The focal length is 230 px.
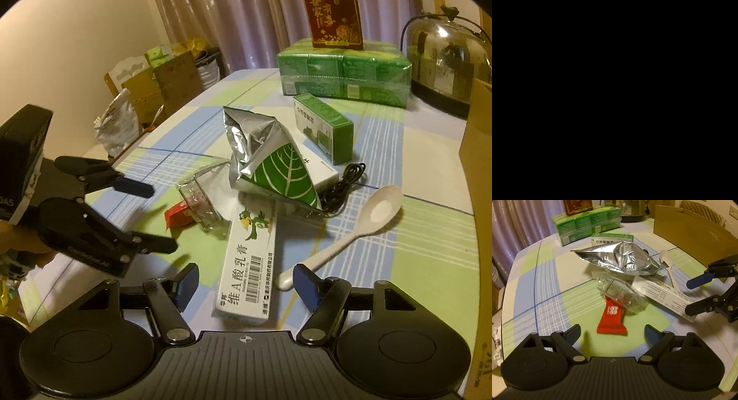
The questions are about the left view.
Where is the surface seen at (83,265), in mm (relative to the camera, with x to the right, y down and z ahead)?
(-219, 72, 251)

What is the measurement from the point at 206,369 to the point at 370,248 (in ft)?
0.61

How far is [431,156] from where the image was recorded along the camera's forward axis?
9.32 inches

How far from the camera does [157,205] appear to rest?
295 mm

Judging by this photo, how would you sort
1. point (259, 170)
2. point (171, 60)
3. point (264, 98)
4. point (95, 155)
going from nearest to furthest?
point (259, 170)
point (264, 98)
point (171, 60)
point (95, 155)

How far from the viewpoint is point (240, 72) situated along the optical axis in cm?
62.7

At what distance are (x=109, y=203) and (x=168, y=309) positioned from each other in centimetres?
33.0

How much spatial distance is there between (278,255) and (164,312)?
149 millimetres

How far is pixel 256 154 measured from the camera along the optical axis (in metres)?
0.19

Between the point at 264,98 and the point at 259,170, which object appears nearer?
the point at 259,170

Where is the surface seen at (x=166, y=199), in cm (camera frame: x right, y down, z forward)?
(-10.6, -1.9, 29.9)

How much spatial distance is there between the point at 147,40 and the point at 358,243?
199.7 cm

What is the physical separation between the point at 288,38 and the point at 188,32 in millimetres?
804

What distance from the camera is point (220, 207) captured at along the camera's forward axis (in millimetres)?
219

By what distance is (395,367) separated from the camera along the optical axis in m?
0.04

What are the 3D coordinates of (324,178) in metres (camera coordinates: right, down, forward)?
(0.081, -0.035, 0.223)

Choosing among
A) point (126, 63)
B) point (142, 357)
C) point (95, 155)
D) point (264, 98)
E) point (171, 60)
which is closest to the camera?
point (142, 357)

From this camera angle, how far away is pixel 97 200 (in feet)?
1.15

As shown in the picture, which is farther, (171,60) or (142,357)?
(171,60)

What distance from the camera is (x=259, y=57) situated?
1.25 metres

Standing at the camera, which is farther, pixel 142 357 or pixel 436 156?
pixel 436 156

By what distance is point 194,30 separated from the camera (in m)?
1.28

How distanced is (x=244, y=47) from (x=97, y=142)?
48.53 inches
